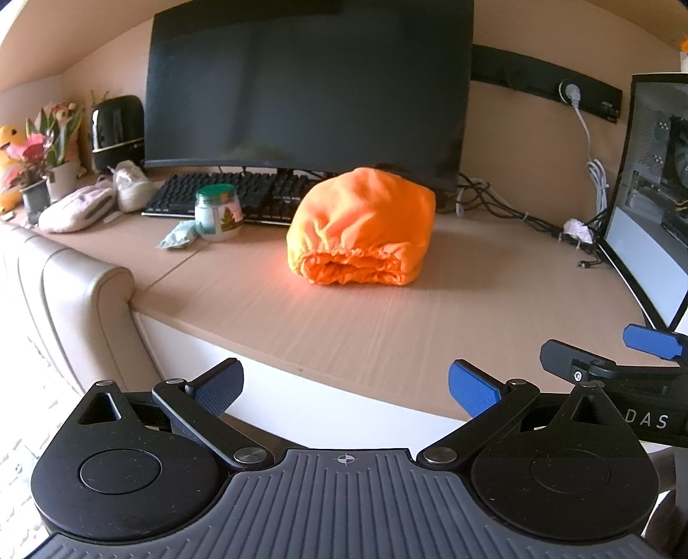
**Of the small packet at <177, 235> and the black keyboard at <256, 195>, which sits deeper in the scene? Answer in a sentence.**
When the small packet at <177, 235> and the black keyboard at <256, 195> are compared by camera distance, the farther is the black keyboard.

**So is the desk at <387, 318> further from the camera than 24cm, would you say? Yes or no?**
Yes.

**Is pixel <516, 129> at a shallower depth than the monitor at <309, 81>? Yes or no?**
No.

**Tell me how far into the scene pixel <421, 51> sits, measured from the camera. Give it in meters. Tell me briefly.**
Looking through the camera, pixel <421, 51> is about 0.401m away.

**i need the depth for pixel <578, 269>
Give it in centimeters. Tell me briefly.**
Measured from the camera, pixel <578, 269> is 48.4cm away.

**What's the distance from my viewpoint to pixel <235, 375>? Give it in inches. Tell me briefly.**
Pixel <235, 375> has a depth from the camera of 4.9in.

